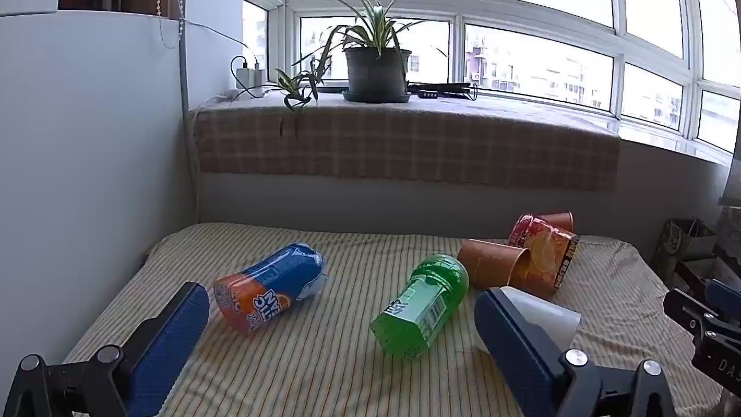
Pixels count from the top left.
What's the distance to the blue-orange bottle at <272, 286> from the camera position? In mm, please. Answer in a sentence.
Looking through the camera, the blue-orange bottle at <272, 286> is about 311 millimetres away.
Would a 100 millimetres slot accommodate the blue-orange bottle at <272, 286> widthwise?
yes
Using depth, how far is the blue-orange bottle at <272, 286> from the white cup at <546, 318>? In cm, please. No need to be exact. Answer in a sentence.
In the real scene, the blue-orange bottle at <272, 286> and the white cup at <546, 318> are separated by 26 centimetres, point to point.
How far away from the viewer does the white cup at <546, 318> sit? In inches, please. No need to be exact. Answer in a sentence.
From the lens, the white cup at <546, 318> is about 9 inches away.
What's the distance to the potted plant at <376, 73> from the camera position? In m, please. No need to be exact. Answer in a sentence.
The potted plant at <376, 73> is at a depth of 0.61 metres.
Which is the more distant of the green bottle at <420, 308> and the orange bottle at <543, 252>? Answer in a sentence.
Given the green bottle at <420, 308> and the orange bottle at <543, 252>, the farther one from the lens is the orange bottle.
